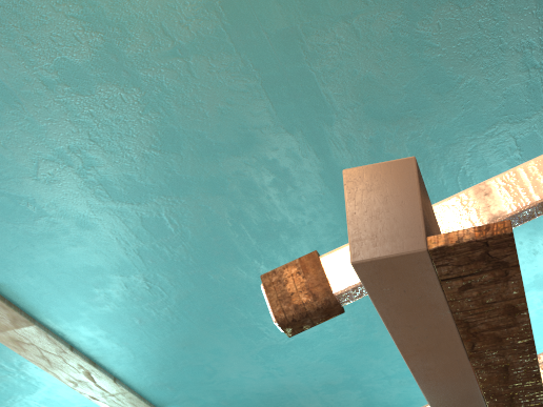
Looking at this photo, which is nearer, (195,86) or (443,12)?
(443,12)

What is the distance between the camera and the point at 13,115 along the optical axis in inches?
190

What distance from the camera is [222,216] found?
561cm

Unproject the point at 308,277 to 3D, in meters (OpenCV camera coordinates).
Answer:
(0.10, 0.20, 2.46)

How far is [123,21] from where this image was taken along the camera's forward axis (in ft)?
14.2

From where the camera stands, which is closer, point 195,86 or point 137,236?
point 195,86

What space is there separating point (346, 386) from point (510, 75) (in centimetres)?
401

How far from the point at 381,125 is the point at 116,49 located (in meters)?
1.38

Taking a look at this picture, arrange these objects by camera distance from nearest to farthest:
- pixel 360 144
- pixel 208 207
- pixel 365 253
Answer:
pixel 365 253
pixel 360 144
pixel 208 207

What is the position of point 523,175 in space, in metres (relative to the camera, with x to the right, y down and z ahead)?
(0.68, -0.09, 2.43)

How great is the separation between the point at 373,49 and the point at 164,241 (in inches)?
78.9

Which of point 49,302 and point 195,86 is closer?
point 195,86

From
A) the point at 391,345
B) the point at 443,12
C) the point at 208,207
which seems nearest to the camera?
the point at 443,12

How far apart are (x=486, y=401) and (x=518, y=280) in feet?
2.60

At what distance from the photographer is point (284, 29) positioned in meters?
4.37

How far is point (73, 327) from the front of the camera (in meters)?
6.71

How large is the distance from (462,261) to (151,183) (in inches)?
137

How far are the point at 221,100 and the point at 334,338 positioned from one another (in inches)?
113

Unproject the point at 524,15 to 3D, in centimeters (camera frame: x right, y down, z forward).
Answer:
(118, -90, 428)

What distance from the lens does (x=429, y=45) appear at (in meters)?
4.45

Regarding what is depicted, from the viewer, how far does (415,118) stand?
16.0ft

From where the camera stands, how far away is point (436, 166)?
5.24 metres

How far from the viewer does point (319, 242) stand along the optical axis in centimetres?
588
